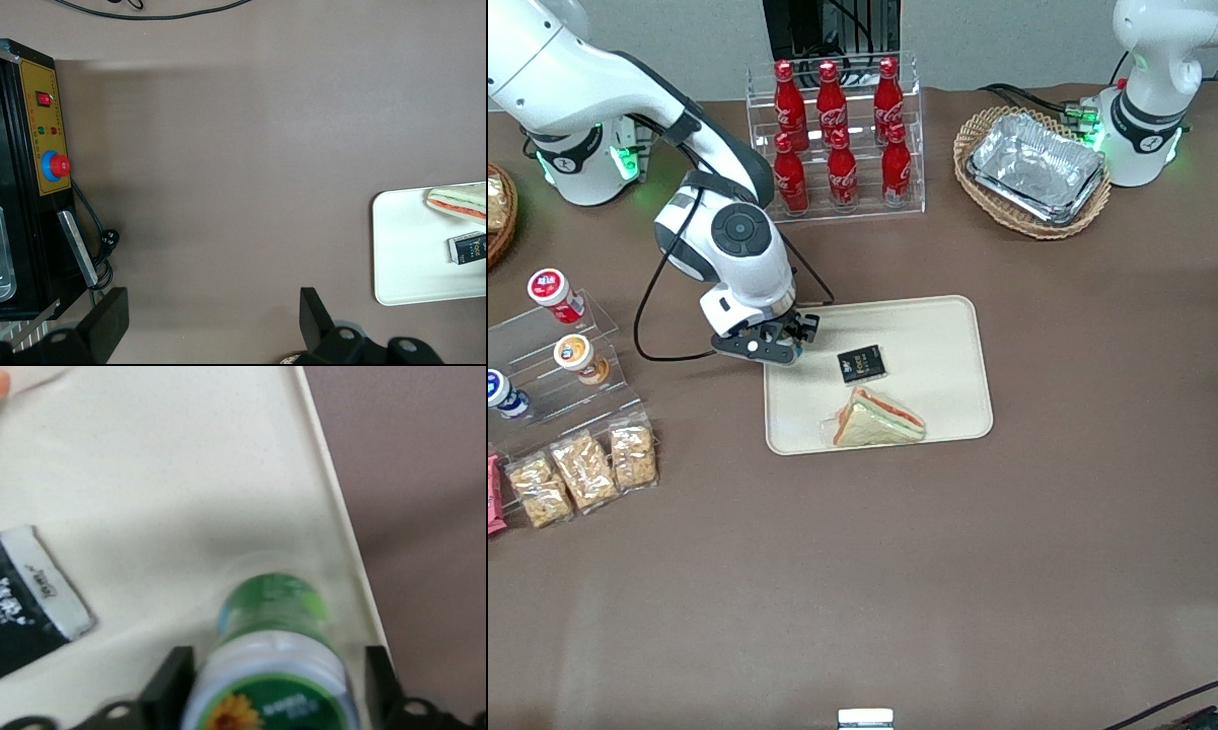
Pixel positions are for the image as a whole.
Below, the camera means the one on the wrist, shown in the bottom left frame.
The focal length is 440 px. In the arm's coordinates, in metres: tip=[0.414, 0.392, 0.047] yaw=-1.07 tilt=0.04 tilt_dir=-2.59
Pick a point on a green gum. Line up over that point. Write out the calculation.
Green gum: pixel (270, 693)
Spot straight below the gripper: (282, 662)
Error right in the picture ≈ -0.001 m
Error up in the picture ≈ 0.004 m
Picture right, in the arm's axes = (cos(yaw), sin(yaw)) = (cos(-1.07), sin(-1.07)) = (0.480, -0.877)
Picture up, in the arm's axes = (-sin(yaw), cos(yaw)) = (0.877, 0.480)
Move = error right × picture right + error up × picture up = -0.001 × (0.480, -0.877) + 0.004 × (0.877, 0.480) = (0.003, 0.003) m
Target = tip + move = (0.414, 0.392) + (0.003, 0.003) = (0.417, 0.395) m
Length of the move = √(0.003² + 0.003²) = 0.004 m
Lined up to begin with (within 0.02 m)? 0.004 < 0.02, so yes
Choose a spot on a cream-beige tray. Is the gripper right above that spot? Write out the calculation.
Cream-beige tray: pixel (169, 443)
Spot straight below the gripper: (282, 662)
Error right in the picture ≈ -0.050 m
Error up in the picture ≈ 0.077 m
Picture right, in the arm's axes = (cos(yaw), sin(yaw)) = (cos(-1.07), sin(-1.07)) = (0.480, -0.877)
Picture up, in the arm's axes = (-sin(yaw), cos(yaw)) = (0.877, 0.480)
Move = error right × picture right + error up × picture up = -0.050 × (0.480, -0.877) + 0.077 × (0.877, 0.480) = (0.044, 0.081) m
Target = tip + move = (0.414, 0.392) + (0.044, 0.081) = (0.458, 0.473) m
Length of the move = √(0.044² + 0.081²) = 0.092 m
Lined up (within 0.02 m)? 0.092 ≥ 0.02, so no
